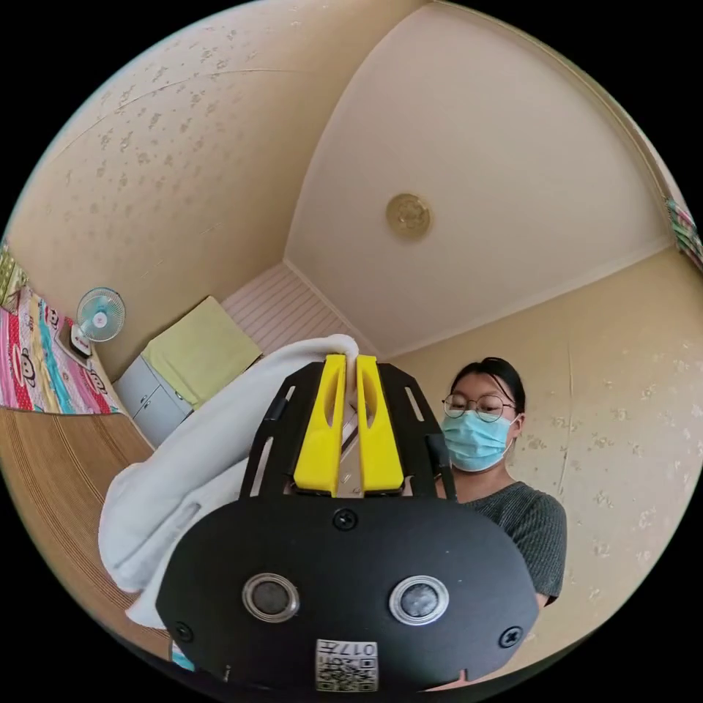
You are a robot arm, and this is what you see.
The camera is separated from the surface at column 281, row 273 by 278.4 cm.
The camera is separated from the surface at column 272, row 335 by 255.7 cm.
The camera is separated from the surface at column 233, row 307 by 237.8 cm.
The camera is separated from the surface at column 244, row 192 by 123.7 cm.
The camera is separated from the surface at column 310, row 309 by 289.9 cm.
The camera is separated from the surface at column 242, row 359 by 212.7 cm.
